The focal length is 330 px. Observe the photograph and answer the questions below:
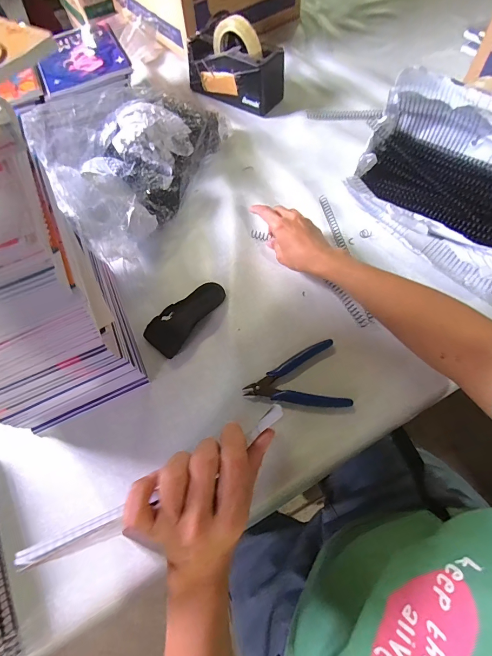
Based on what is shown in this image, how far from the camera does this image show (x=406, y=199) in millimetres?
479

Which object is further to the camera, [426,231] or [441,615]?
[426,231]

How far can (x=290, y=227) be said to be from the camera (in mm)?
425

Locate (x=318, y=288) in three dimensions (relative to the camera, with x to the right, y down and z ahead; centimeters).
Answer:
(10.1, -5.5, 45.9)

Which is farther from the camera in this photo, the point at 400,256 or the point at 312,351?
the point at 400,256

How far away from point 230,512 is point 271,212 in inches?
14.52

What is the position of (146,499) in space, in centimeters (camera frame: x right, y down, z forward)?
(-6.3, 10.8, 20.8)

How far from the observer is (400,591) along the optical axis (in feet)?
0.87

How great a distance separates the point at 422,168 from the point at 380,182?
5.8 cm

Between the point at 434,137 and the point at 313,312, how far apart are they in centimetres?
32.8

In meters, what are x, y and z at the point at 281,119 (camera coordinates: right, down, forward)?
(0.069, -0.405, 0.641)

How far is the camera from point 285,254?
43.1cm

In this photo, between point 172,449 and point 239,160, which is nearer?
point 172,449

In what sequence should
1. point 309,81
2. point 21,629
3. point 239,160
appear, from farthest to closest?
point 309,81
point 239,160
point 21,629

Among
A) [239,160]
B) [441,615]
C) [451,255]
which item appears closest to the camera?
[441,615]

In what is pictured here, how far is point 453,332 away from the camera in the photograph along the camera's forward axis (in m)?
0.31

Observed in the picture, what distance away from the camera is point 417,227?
18.19 inches

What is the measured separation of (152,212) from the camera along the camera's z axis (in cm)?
49.7

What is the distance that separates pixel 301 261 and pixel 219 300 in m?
0.12

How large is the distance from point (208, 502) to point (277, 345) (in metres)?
0.25

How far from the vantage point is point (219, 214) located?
0.53 metres

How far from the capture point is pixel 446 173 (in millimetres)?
466

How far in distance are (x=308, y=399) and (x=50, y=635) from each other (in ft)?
1.09
